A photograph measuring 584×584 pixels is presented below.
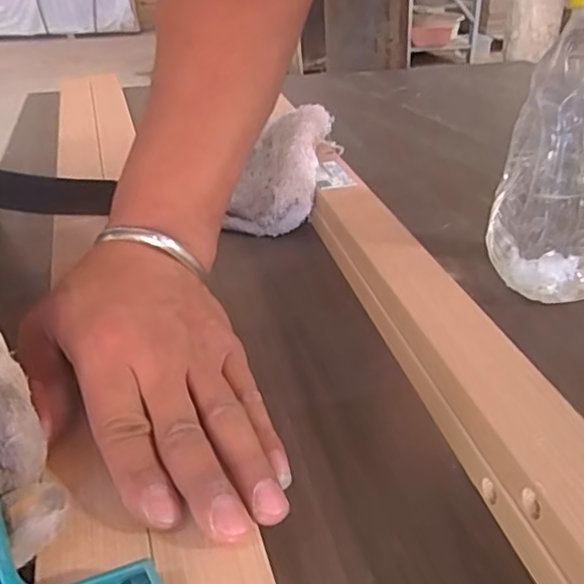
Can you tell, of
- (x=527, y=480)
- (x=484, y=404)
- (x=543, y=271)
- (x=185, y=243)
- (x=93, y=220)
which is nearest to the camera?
(x=527, y=480)

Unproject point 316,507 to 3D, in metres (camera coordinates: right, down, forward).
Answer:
(0.011, 0.095, 0.253)

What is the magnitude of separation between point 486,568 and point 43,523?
0.552ft

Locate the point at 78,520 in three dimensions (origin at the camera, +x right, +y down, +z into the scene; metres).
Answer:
(-0.084, 0.090, 0.235)

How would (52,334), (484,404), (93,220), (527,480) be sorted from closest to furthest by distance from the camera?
(527,480), (484,404), (52,334), (93,220)

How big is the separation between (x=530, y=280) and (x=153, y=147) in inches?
9.75

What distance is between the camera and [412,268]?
0.356 meters

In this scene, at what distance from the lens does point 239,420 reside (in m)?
0.255

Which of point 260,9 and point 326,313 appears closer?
point 260,9

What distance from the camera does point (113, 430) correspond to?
246mm

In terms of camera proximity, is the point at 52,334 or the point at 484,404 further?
the point at 52,334

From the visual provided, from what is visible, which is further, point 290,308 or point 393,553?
point 290,308

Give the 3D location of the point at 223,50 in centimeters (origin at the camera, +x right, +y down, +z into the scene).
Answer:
(-3.8, -13.6, 34.2)

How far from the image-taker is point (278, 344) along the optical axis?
1.169 feet

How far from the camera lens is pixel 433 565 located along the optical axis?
22.7cm

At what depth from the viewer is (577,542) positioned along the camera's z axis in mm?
190

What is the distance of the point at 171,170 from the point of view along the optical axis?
0.332 m

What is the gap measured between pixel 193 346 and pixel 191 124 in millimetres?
130

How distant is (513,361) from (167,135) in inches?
8.73

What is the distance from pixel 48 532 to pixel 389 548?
0.130 meters

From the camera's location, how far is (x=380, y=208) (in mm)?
430

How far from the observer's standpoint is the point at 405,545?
23.6cm

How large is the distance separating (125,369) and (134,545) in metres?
0.074
